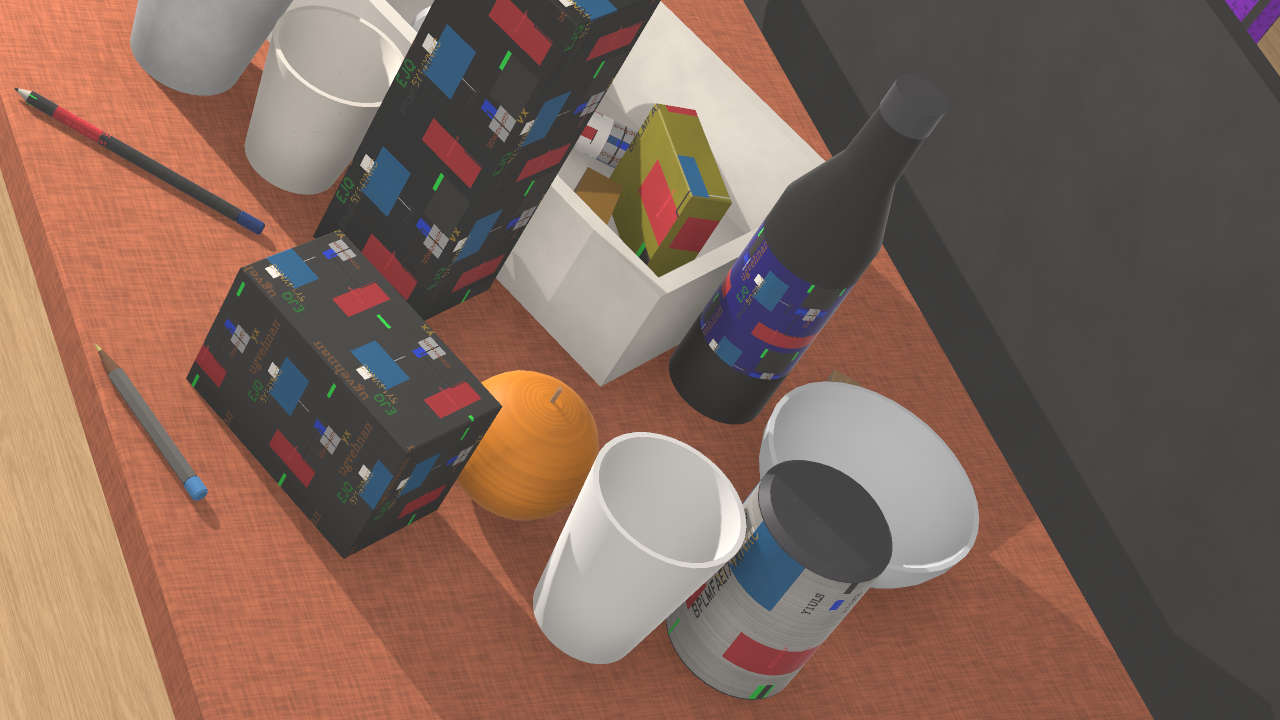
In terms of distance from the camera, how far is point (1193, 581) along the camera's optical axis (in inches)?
61.11

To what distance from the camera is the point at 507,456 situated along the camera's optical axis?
117.2 cm

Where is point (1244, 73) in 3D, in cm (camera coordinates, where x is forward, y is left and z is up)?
(151.4, -38.2, 18.1)

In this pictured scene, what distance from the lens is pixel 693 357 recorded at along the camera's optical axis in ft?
4.368

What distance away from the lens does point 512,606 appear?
3.878ft

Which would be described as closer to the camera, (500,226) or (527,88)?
(527,88)

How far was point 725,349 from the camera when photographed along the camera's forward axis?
1.312 meters

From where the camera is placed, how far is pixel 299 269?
1148 millimetres

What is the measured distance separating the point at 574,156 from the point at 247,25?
23.6cm

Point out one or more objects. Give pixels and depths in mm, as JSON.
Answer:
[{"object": "cup", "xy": [309, 120], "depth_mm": 1266}, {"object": "box", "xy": [341, 391], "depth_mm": 1115}]

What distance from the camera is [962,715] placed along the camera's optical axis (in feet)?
4.181

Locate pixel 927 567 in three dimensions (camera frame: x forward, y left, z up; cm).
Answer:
(130.3, -15.6, -11.3)

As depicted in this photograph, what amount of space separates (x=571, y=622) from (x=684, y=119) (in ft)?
1.162

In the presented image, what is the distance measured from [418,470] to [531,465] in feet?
0.216

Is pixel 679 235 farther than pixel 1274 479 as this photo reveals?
No

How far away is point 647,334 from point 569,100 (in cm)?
16.3

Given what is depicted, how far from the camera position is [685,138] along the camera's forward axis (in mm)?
1375

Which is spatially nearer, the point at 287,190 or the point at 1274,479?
the point at 287,190
